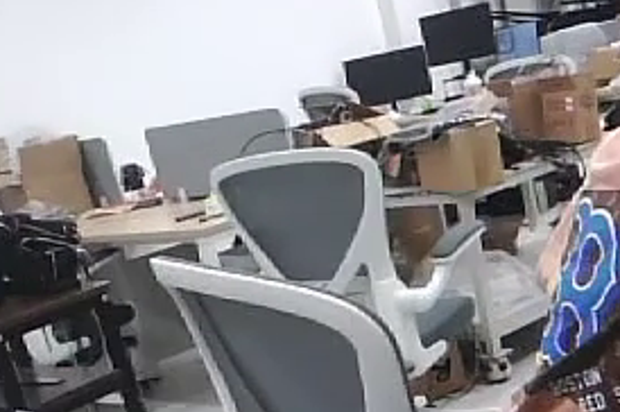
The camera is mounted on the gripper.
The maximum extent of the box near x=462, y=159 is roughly one foot.
